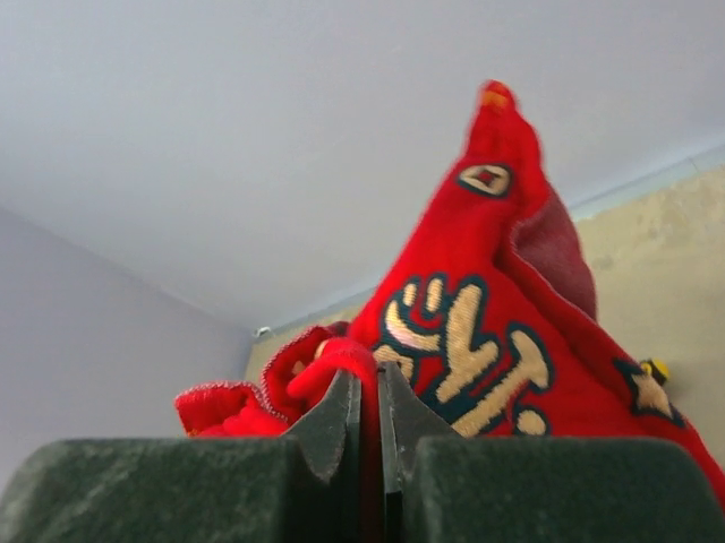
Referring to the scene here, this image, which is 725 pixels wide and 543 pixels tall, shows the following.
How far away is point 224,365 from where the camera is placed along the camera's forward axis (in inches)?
38.36

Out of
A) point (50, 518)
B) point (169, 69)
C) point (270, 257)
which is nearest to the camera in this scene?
point (50, 518)

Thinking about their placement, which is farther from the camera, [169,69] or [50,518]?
[169,69]

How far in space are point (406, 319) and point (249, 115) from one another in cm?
47.9

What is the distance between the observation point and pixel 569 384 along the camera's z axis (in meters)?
0.15

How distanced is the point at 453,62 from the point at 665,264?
28.7 centimetres

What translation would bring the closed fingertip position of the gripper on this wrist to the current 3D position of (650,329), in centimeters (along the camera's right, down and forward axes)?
(26.8, 2.7, 30.3)

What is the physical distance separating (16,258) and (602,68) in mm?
856

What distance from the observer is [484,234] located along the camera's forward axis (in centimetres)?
17.7

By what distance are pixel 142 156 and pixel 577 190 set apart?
1.836 ft

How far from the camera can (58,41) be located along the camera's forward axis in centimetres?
52.5

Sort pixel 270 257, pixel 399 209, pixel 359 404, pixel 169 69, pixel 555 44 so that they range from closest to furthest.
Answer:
1. pixel 359 404
2. pixel 555 44
3. pixel 169 69
4. pixel 399 209
5. pixel 270 257

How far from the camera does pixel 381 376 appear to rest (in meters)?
0.12

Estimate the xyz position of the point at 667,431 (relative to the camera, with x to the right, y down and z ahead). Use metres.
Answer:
(0.095, 0.050, 0.148)

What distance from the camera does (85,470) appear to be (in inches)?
1.32

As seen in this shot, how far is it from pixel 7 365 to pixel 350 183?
1.886 feet

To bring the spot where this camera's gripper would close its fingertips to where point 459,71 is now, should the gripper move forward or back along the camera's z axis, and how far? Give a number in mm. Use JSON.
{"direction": "forward", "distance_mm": 342}

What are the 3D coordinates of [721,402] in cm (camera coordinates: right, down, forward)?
(29.2, 10.6, 38.5)

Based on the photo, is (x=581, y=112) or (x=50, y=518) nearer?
(x=50, y=518)

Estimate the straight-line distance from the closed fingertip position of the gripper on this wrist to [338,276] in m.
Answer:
0.69

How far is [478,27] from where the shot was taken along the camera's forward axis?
44.9 cm

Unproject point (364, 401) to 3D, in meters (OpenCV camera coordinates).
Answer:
(0.000, 0.027, 0.104)

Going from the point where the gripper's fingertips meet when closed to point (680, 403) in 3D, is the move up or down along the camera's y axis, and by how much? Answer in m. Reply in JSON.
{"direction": "down", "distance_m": 0.084}

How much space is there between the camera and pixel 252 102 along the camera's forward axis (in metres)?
0.56

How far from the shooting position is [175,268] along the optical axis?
887mm

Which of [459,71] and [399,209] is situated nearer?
[459,71]

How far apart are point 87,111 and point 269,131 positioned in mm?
224
